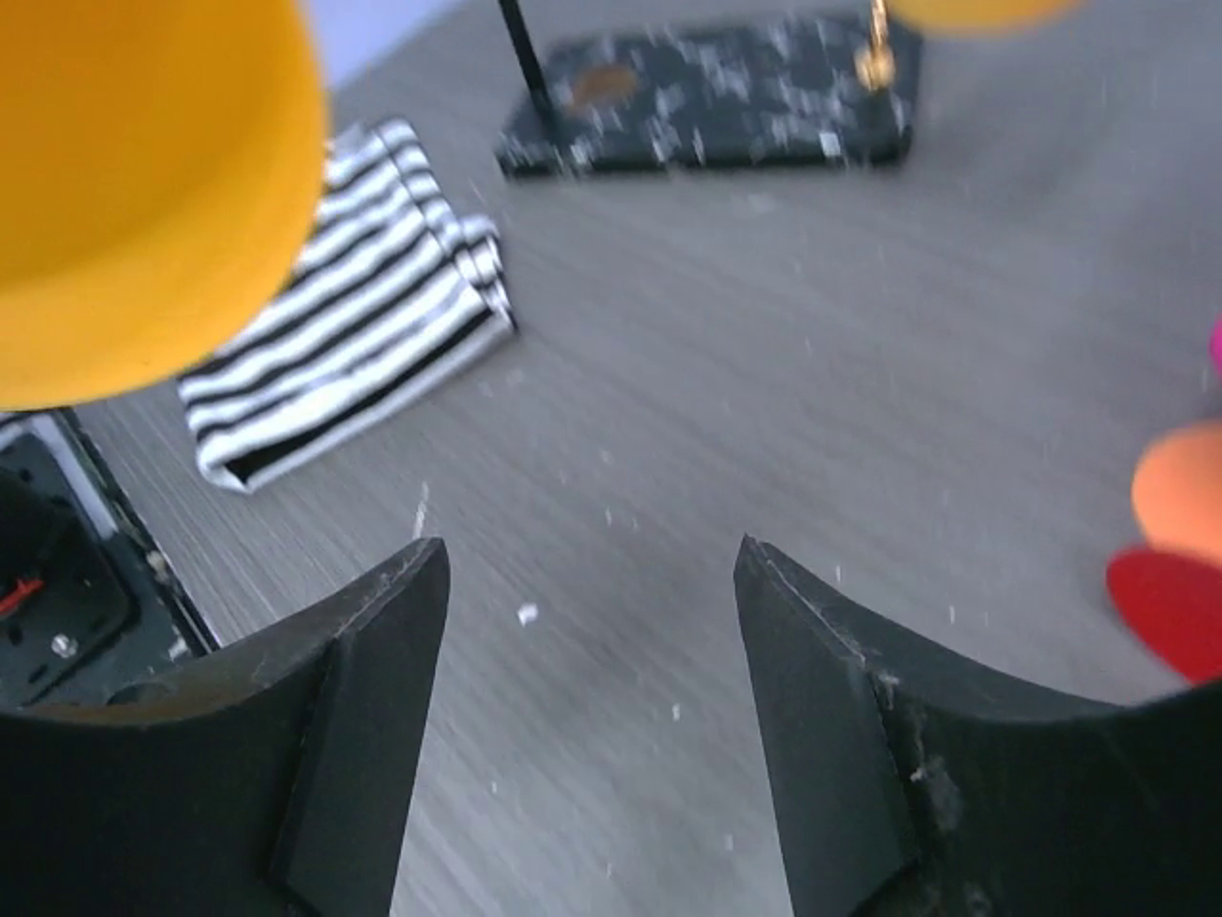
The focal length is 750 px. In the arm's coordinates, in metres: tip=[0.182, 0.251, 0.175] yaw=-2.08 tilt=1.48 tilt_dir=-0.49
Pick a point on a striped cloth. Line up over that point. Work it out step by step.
Striped cloth: at (392, 300)
Going straight down, the gripper lands at: (710, 755)
Offset right in the picture ≈ -0.169 m
Offset up in the picture ≈ 0.273 m
Picture right, in the arm's axes = (cos(yaw), sin(yaw)) = (cos(-2.08), sin(-2.08)) = (-0.487, -0.873)
Picture up, in the arm's axes = (-sin(yaw), cos(yaw)) = (0.873, -0.487)
Move = offset right × picture right + offset up × picture up = -0.169 × (-0.487, -0.873) + 0.273 × (0.873, -0.487) = (0.321, 0.015) m
Goal = tip + move = (0.182, 0.251) + (0.321, 0.015) = (0.503, 0.266) m
Distance to move = √(0.321² + 0.015²) = 0.321 m
Lined up to begin with (within 0.02 m)? 0.321 ≥ 0.02, so no
